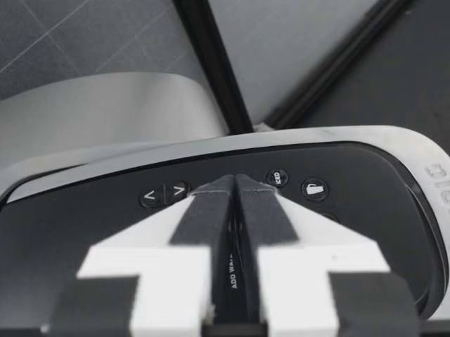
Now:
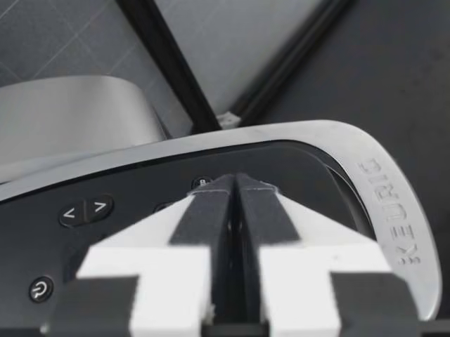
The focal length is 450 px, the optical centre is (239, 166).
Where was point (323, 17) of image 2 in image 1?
[359, 38]
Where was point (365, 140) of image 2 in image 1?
[431, 147]
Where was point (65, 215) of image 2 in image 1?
[145, 196]
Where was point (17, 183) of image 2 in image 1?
[95, 165]
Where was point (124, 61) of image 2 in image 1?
[175, 65]
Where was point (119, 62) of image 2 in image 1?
[170, 66]
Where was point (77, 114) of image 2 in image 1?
[148, 107]
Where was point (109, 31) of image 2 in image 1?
[165, 35]
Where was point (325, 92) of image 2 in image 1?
[358, 111]
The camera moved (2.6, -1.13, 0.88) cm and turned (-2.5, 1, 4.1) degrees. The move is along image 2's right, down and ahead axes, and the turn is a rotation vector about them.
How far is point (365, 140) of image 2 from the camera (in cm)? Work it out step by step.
In image 1: (431, 147)
Lens distortion: small
With the camera's turn undone = (431, 147) rotated by (2.5, -1, -4.1) degrees = (420, 114)
Shift in x = 420 − 365 = 55 px
Pixels from centre = 420 − 239 = 181 px
Depth = (focal length × move right − pixels from centre × move ahead) / shift = (450 × 2.6 − 181 × 0.88) / 55 = (1170 − 159.28) / 55 = 1010.72 / 55 = 18.4 cm
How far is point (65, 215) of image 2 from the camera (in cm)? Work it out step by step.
In image 1: (145, 196)
Lens distortion: small
With the camera's turn undone = (145, 196) rotated by (2.5, -1, -4.1) degrees = (139, 183)
Shift in x = 139 − 65 = 74 px
Pixels from centre = 139 − 239 = -100 px
Depth = (focal length × move right − pixels from centre × move ahead) / shift = (450 × 2.6 − (-100) × 0.88) / 74 = (1170 − (-88)) / 74 = 1258 / 74 = 17.0 cm
